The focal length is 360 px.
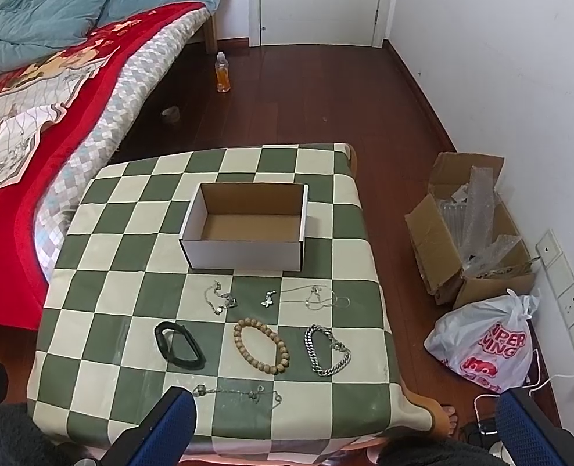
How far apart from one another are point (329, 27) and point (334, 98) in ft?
2.80

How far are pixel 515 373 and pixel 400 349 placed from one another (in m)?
0.31

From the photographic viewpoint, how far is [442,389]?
31.13 inches

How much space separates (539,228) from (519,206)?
0.392 feet

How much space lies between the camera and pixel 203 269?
0.54 meters

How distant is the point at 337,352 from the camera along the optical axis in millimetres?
446

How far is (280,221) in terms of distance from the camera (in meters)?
0.59

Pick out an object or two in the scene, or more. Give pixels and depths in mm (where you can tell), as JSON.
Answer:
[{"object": "black band", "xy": [179, 346]}, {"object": "wooden bead bracelet", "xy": [262, 346]}, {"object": "open white cardboard box", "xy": [247, 227], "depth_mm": 590}, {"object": "white plastic bag", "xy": [488, 340], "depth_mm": 697}, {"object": "silver chain bracelet", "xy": [327, 350]}, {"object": "brown carton", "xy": [471, 230], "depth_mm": 971}]

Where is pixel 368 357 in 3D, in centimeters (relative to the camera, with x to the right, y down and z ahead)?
(10.4, 16.1, 43.8)

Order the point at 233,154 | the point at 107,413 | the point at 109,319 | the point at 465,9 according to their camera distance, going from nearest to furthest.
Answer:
the point at 107,413 < the point at 109,319 < the point at 233,154 < the point at 465,9

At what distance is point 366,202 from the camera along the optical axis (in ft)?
4.07

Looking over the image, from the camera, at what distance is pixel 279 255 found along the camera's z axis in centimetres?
50.4

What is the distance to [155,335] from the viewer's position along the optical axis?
454 mm

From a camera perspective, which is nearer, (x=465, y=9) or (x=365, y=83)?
(x=465, y=9)

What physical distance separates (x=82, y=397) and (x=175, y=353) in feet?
0.53

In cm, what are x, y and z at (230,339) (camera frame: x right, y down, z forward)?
(-7.8, 14.0, 46.5)

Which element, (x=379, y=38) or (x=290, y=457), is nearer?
(x=290, y=457)

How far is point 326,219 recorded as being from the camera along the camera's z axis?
0.60m
